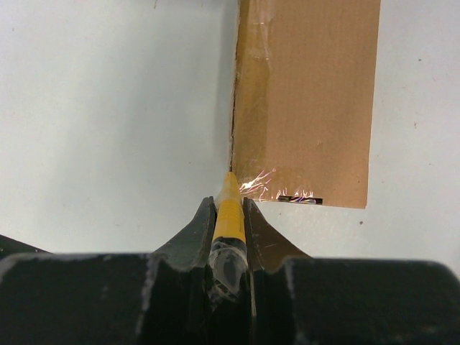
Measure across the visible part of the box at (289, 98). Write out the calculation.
True size: about 9.6 cm
Edge pixels: (235, 95), (372, 104)
Apparent size = sqrt((372 - 235)^2 + (104 - 95)^2) = 137 px
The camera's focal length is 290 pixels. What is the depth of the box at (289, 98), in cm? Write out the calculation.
Depth = focal length * true size / apparent size = 290 * 9.6 / 137 = 20.3 cm
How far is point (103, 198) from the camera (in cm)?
25.4
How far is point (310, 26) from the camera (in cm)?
19.5
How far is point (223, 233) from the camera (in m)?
0.09
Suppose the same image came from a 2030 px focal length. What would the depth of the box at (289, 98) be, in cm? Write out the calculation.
Depth = focal length * true size / apparent size = 2030 * 9.6 / 137 = 142.2 cm
